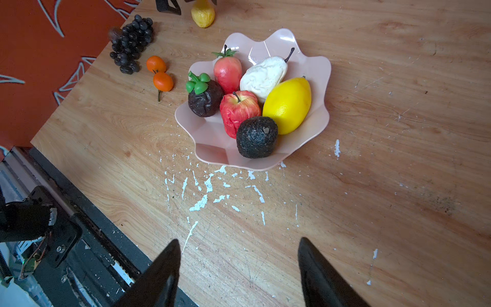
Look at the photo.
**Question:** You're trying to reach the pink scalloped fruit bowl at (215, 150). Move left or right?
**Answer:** Left

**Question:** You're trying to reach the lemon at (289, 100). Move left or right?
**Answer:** Right

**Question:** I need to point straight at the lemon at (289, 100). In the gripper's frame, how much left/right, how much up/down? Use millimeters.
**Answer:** 72 millimeters right and 35 millimeters up

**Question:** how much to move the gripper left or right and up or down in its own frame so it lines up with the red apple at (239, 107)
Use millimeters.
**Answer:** 3 millimeters right and 22 millimeters up

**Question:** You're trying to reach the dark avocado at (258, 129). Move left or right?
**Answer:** Right

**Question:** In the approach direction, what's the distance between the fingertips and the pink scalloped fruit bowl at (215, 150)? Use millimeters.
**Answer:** 189 millimeters

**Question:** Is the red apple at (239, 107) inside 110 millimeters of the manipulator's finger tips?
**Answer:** Nope

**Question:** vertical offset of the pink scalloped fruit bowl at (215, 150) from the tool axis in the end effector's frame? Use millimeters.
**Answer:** 43 millimeters down

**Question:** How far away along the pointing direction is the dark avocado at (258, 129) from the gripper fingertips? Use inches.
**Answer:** 5.3 inches

